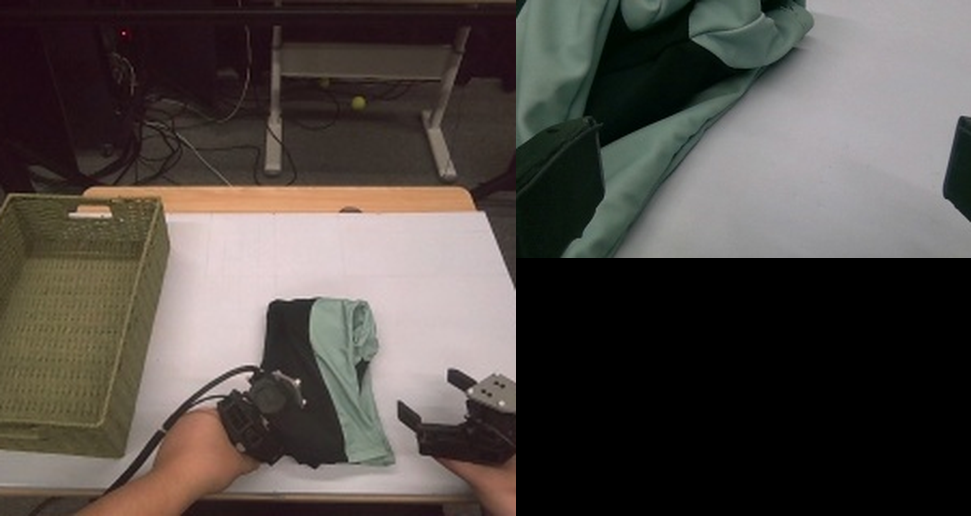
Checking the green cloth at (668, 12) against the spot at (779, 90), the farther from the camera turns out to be the spot at (779, 90).
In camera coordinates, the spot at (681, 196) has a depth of 0.153 m.
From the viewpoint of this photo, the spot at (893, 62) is 0.199 m away.
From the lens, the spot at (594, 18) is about 0.140 m away.
